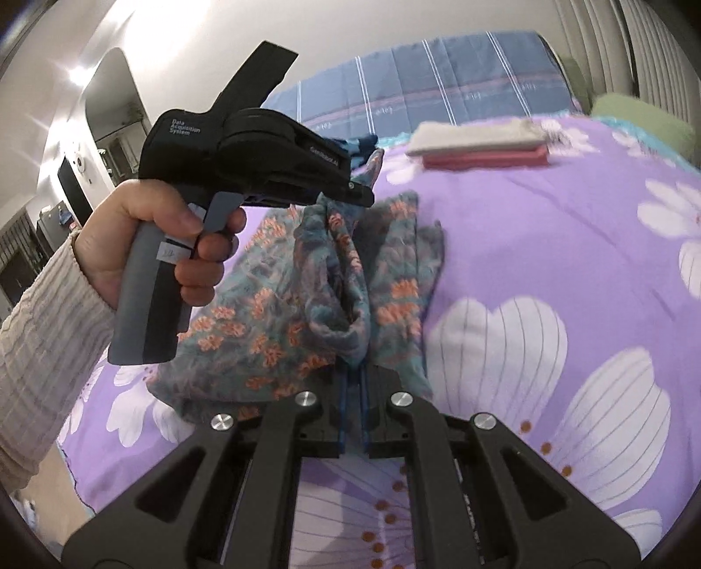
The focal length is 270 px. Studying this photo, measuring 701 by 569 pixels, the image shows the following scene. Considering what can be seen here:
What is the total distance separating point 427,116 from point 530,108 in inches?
16.58

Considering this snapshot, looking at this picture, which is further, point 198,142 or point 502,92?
point 502,92

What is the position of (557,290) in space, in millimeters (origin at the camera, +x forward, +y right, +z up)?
(138, 135, -8)

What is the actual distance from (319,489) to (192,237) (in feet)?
0.487

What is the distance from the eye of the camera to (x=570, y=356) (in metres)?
0.107

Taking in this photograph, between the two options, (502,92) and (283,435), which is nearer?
(283,435)

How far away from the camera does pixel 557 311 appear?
5.09 inches

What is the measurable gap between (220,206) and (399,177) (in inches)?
11.74

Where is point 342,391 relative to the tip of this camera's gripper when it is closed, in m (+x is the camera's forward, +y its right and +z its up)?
(-0.039, -0.004, -0.004)

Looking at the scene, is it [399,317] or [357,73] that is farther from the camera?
[357,73]

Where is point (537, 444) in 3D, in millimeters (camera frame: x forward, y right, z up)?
(85, 88, -78)

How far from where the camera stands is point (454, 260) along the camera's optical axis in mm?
198

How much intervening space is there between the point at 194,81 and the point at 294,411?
2033 millimetres

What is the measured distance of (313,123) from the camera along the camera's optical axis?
98.8 centimetres

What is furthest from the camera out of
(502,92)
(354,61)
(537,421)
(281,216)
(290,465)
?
(354,61)

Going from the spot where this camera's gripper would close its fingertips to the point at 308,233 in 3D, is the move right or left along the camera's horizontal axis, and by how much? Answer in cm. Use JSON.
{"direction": "left", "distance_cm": 3.0}

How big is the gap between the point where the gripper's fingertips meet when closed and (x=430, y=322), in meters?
0.062

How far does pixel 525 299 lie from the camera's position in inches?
5.78

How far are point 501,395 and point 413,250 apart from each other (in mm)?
133

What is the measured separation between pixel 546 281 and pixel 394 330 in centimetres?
11.0

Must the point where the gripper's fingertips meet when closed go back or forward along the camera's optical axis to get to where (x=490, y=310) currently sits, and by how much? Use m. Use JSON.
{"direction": "forward", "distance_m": 0.023}

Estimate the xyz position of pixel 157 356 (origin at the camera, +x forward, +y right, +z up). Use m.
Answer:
(0.113, -0.104, -0.042)

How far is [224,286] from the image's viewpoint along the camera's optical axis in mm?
256

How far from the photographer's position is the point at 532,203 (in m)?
0.210

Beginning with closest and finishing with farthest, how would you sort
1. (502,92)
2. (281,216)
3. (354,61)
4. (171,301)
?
(171,301)
(281,216)
(502,92)
(354,61)

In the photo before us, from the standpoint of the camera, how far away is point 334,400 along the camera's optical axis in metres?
0.085

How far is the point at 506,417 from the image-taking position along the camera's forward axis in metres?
0.103
